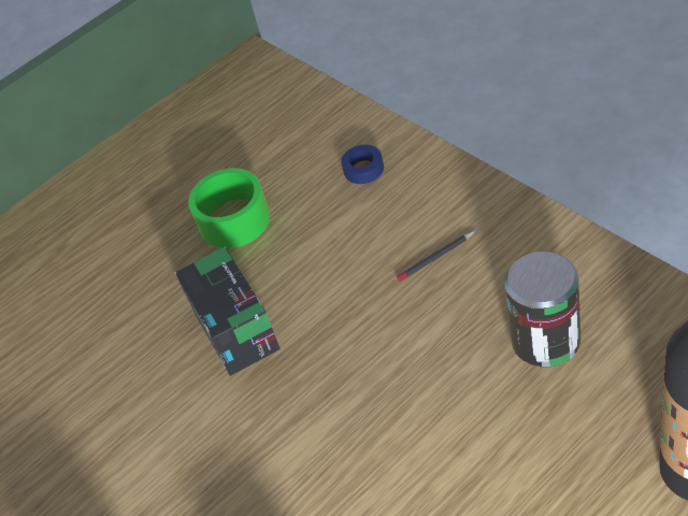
<question>At what distance from the camera does the point at x=436, y=316 appear?
A: 1.23 m
B: 0.57 m</question>
<answer>A</answer>
<question>What is the true 3D distance from the pencil located at x=433, y=256 to the box located at x=228, y=311?
A: 0.37 m
B: 0.25 m</question>
<answer>B</answer>
<question>is the camera less than 2 m away from the pencil located at x=433, y=256
A: Yes
B: No</question>
<answer>A</answer>
<question>Depth reading at the point at x=213, y=210?
A: 1.40 m
B: 0.86 m</question>
<answer>A</answer>
